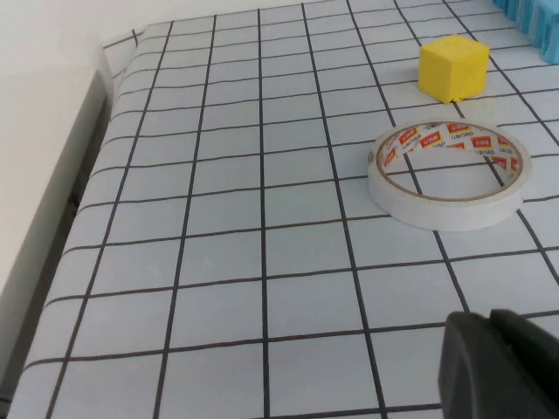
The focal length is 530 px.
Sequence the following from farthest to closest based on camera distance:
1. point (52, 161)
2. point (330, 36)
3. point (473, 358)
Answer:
point (330, 36)
point (52, 161)
point (473, 358)

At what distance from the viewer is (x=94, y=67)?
68.7cm

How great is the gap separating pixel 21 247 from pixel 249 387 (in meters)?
0.262

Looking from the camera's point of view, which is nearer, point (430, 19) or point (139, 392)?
point (139, 392)

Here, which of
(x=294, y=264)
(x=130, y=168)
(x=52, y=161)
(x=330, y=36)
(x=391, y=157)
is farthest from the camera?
(x=330, y=36)

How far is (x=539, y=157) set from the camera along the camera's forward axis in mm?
363

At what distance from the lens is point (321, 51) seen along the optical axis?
1.767 feet

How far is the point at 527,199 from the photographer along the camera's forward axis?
0.331 m

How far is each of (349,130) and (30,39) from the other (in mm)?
466

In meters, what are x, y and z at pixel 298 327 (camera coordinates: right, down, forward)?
(0.008, 0.058, 0.274)

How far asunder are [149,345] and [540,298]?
0.201 metres

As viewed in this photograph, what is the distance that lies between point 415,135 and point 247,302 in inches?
6.97

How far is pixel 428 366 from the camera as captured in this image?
0.249m

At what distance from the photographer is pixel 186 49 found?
580 millimetres

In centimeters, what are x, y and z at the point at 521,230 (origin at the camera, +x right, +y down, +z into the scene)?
(13.9, 0.9, 31.0)

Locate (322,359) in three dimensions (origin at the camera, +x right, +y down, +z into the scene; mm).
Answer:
(20, 70, 258)

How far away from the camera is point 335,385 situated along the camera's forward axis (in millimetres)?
247

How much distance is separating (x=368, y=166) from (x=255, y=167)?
82 mm

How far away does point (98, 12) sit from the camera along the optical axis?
0.648 metres

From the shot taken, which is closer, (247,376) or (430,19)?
(247,376)

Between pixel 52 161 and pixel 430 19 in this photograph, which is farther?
pixel 430 19

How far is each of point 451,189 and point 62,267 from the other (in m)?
0.250

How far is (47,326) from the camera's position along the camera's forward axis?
0.293m
